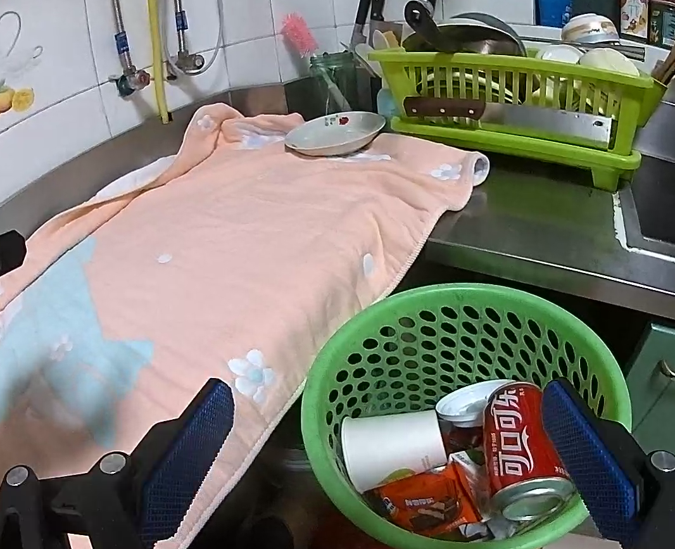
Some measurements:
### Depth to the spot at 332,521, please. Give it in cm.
Approximately 43.6 cm.

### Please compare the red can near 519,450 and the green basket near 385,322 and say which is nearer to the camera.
The red can, I think.

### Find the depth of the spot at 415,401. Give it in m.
It's about 0.451 m away.

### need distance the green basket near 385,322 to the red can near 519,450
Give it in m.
Around 0.178 m.

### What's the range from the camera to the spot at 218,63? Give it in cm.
Around 77.3 cm.

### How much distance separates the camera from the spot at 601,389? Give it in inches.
It's about 10.6 in away.

